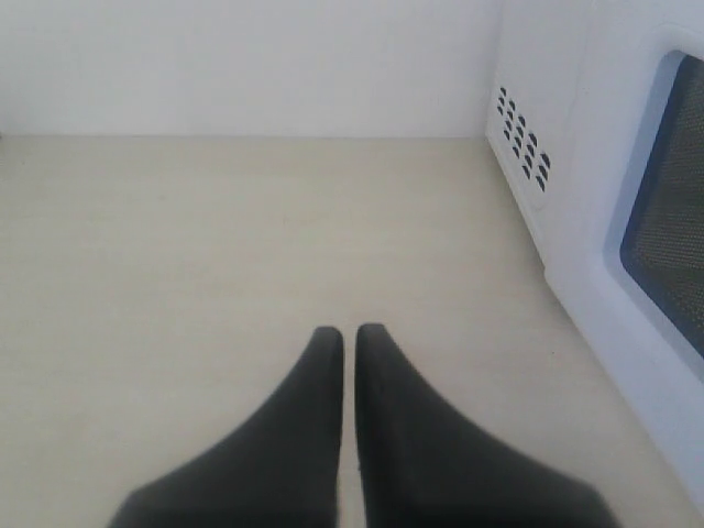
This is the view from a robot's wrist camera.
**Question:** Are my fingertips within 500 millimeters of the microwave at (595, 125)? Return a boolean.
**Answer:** True

